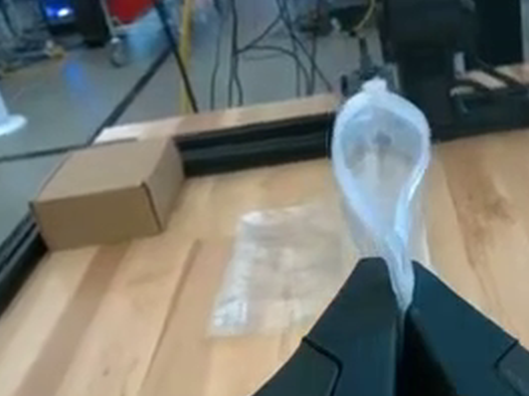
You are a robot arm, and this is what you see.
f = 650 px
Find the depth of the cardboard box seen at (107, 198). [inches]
21.8 inches.
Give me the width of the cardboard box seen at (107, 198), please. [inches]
5.1 inches.
